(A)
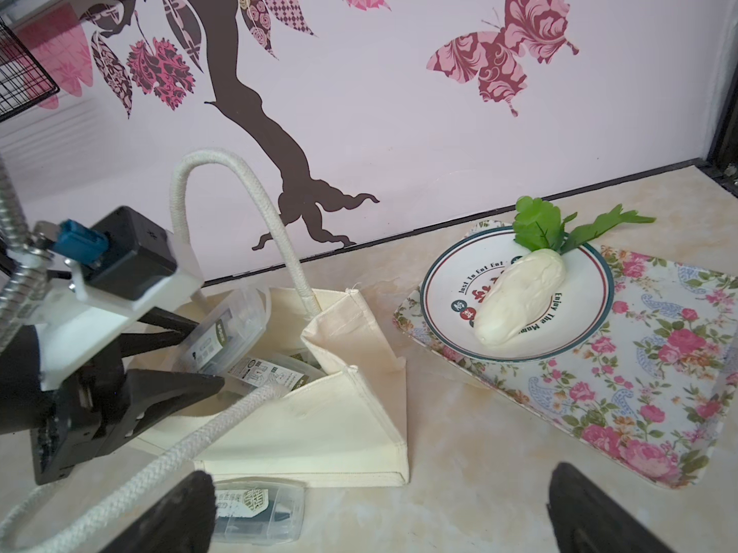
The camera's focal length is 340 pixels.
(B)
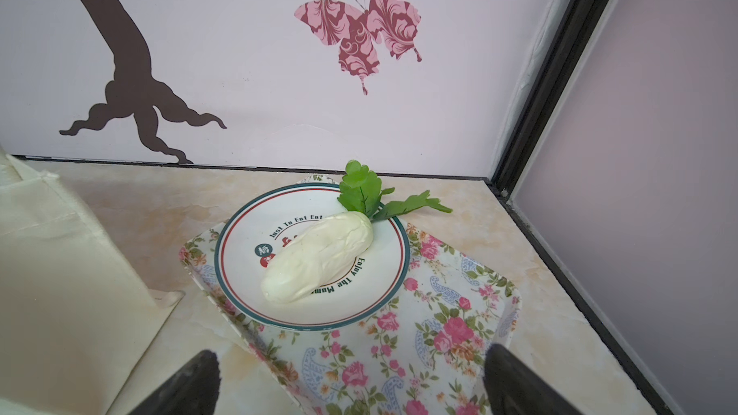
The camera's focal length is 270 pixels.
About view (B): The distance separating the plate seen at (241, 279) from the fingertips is 197 millimeters.
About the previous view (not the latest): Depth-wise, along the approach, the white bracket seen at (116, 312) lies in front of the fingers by 86 millimeters.
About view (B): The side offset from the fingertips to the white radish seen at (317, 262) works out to 33 millimeters to the left.
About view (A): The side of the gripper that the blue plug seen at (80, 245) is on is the left.
